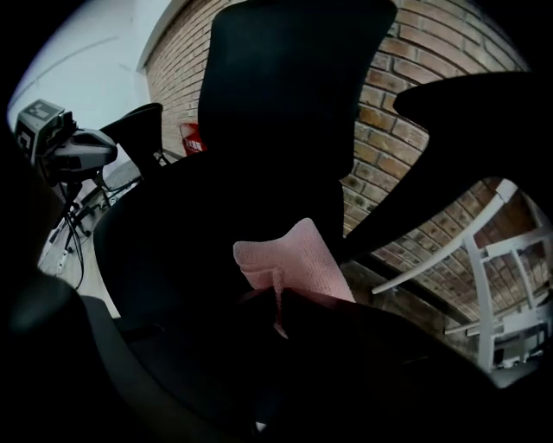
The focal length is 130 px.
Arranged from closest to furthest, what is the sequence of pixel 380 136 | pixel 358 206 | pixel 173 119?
pixel 380 136, pixel 358 206, pixel 173 119

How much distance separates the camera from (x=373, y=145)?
330 millimetres

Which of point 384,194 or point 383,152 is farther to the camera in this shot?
point 384,194

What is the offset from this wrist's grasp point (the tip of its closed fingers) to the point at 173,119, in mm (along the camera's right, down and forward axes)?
(-1099, -1106, 835)

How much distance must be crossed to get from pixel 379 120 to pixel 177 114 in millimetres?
1550

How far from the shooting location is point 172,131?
109.7 centimetres

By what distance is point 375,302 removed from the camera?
0.51m

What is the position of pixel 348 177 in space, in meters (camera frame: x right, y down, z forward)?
(0.266, -0.160, 0.449)

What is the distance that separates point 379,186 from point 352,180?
10.1cm

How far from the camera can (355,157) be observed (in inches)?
15.38

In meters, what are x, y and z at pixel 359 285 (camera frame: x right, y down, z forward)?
(0.422, 0.342, 0.573)

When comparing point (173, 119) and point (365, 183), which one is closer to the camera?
point (365, 183)

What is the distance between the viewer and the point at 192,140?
1.806 ft

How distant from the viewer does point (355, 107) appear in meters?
0.19

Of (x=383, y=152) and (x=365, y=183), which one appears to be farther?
(x=365, y=183)

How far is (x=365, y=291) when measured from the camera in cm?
55.3

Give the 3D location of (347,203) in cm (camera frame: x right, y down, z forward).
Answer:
(29.4, -6.9, 51.5)

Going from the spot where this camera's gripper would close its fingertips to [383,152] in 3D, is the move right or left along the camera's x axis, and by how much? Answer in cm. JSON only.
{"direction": "right", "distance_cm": 34.1}

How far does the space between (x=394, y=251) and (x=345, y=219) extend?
0.29 m

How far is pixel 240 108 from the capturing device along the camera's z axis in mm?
285

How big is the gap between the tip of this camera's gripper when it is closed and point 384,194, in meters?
0.51

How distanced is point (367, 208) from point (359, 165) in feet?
0.59

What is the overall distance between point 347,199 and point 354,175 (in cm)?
10.9

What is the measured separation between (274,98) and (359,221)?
1.802 ft

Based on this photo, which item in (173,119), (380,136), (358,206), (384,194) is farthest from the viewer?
(173,119)

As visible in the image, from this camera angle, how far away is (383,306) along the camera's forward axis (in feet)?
1.62
